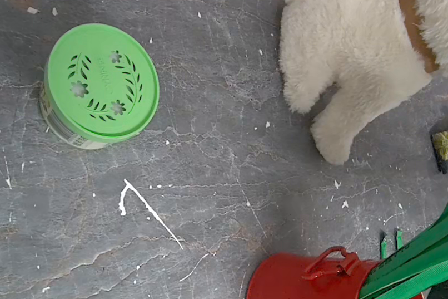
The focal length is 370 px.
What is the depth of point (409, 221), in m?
0.492
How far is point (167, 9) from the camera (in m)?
0.314
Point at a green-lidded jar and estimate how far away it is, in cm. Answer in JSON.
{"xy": [101, 79], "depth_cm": 22.5}
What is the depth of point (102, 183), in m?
0.268
